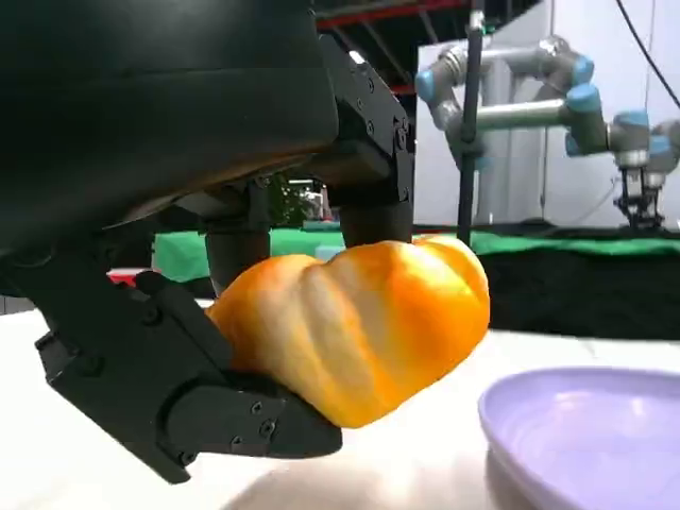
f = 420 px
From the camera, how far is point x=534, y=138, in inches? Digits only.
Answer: 68.8
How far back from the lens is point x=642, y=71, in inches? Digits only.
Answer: 63.9
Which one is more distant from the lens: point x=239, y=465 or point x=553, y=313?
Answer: point x=553, y=313
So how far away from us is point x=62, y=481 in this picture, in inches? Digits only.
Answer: 7.2
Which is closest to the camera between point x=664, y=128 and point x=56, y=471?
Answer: point x=56, y=471
